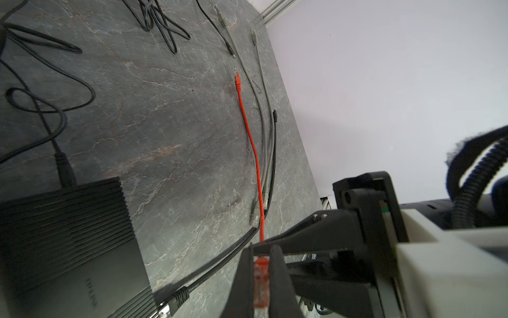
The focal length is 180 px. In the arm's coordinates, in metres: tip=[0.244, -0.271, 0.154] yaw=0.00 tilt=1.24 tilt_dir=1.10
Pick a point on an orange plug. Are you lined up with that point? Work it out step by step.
Orange plug: pixel (259, 283)
Where the gripper would land if lowered vertically: (147, 265)
Error right in the picture ≈ -0.004 m
Error up in the picture ≈ -0.010 m
Picture right, in the arm's axes = (cos(yaw), sin(yaw)) = (cos(0.00), sin(0.00)) = (1.000, 0.000)
Picture up, in the arm's axes = (-sin(yaw), cos(yaw)) = (0.000, 1.000)
Move = error right × picture right + error up × picture up = -0.004 × (1.000, 0.000) + (-0.010) × (0.000, 1.000) = (-0.004, -0.010) m
New position = tip + move = (0.244, -0.271) + (-0.004, -0.010) = (0.240, -0.281) m
Length of the move = √((-0.004)² + (-0.010)²) = 0.011 m
Lined up (within 0.02 m)? 0.011 < 0.02, so yes
